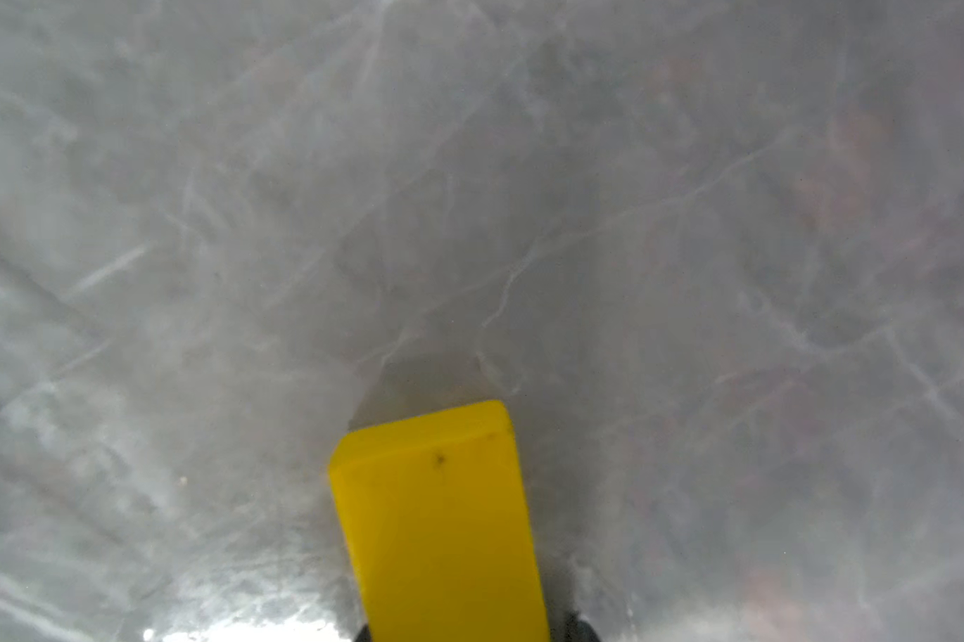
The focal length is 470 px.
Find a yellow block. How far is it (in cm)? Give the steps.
Position in the image: (426, 477)
Edges: (372, 635), (543, 604)
Apparent size = √((543 - 372)² + (635 - 604)²) = 174 px
Real size ≈ 2.9 cm
Distance from the camera = focal length · real size / apparent size = 470 · 2.9 / 174 = 7.8 cm
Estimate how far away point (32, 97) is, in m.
0.075
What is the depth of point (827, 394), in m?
0.094
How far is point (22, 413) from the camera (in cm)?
8.4
